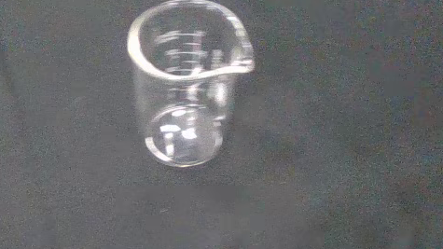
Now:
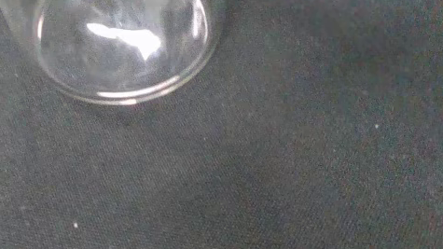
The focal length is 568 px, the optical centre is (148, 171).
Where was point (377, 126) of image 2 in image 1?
[292, 182]
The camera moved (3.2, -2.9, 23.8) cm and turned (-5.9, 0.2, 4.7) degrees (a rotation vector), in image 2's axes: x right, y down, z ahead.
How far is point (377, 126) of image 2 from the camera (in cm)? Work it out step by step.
In image 1: (292, 182)
Lens distortion: small
With the camera's turn undone = (292, 182) rotated by (5.9, -0.2, -4.7) degrees = (289, 112)
Shift in x = 289 - 377 = -88 px
Pixels from centre = 289 - 148 = 141 px
Depth = (focal length · move right - pixels from centre · move ahead) / shift = (568 · 3.2 - 141 · 23.8) / (-88) = (1817.6 - 3355.8) / (-88) = -1538.2 / (-88) = 17.5 cm
